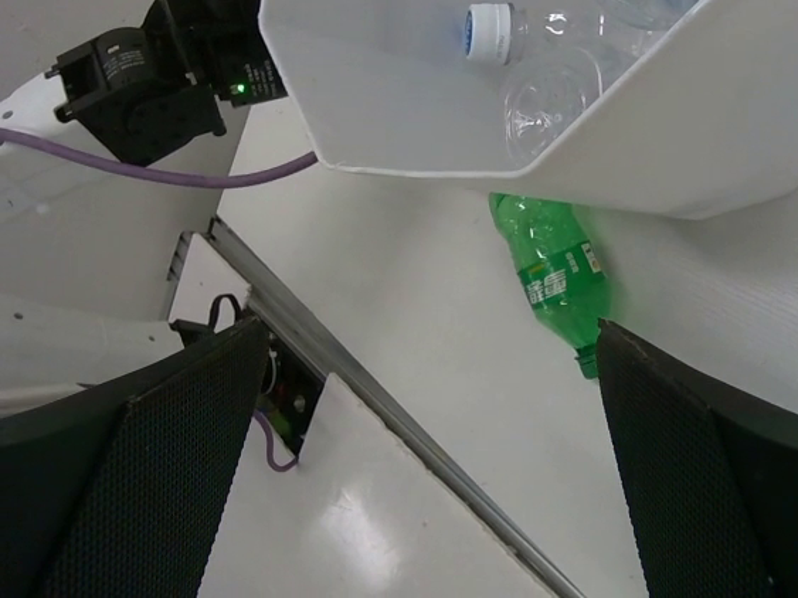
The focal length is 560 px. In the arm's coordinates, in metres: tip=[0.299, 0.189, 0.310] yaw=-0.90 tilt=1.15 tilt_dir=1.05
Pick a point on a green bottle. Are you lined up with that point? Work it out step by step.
Green bottle: pixel (564, 282)
Where the gripper would land, going straight down: (724, 335)
Offset right in the picture ≈ -0.090 m
Offset up in the picture ≈ 0.037 m
Picture right, in the arm's axes = (cos(yaw), sin(yaw)) = (cos(-0.90), sin(-0.90)) = (0.622, -0.783)
Picture up, in the arm's axes = (-sin(yaw), cos(yaw)) = (0.783, 0.622)
Move = offset right × picture right + offset up × picture up = -0.090 × (0.622, -0.783) + 0.037 × (0.783, 0.622) = (-0.027, 0.093) m
Goal = tip + move = (0.299, 0.189) + (-0.027, 0.093) = (0.272, 0.282) m
Length of the move = √((-0.027)² + 0.093²) = 0.097 m
Lined up (within 0.02 m)? 0.097 ≥ 0.02, so no
